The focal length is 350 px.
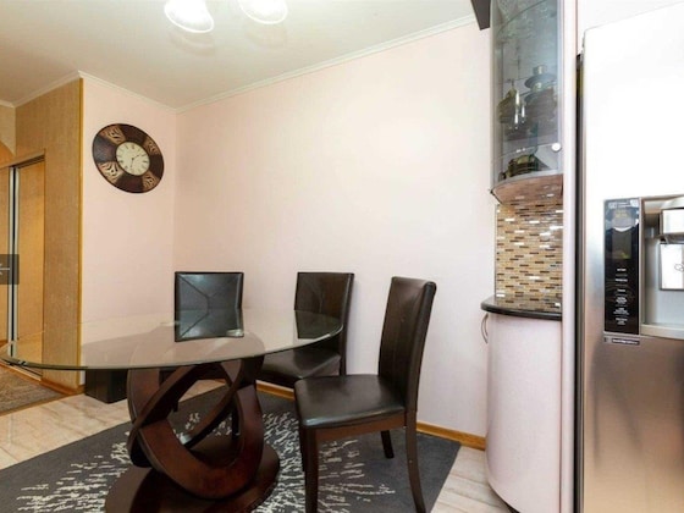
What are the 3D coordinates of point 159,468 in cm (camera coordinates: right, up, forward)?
(-67, -78, 132)

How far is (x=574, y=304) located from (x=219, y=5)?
2340mm

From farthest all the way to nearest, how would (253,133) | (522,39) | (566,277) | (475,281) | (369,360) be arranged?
(253,133) → (369,360) → (475,281) → (522,39) → (566,277)

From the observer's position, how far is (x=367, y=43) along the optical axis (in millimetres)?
2304

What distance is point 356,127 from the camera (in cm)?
244

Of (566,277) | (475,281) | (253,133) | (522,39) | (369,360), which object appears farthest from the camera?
(253,133)

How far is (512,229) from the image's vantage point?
1885 mm

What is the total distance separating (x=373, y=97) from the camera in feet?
7.76

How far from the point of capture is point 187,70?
9.04ft

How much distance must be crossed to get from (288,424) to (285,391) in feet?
1.72

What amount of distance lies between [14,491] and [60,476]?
16cm

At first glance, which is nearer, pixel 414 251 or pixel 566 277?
pixel 566 277

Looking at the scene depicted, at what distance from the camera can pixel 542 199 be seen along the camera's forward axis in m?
1.76

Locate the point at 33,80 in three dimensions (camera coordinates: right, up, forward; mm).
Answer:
(-2521, 1451, 3007)

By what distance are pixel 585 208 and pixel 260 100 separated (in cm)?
267

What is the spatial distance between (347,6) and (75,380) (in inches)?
132

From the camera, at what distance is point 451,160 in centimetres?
207

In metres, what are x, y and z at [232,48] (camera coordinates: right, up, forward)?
(-0.74, 1.43, 2.43)

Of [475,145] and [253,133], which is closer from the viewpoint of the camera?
[475,145]

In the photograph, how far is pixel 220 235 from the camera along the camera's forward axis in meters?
3.19

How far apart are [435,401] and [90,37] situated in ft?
10.6

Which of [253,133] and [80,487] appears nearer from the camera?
[80,487]

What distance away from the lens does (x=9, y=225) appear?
3.71 m
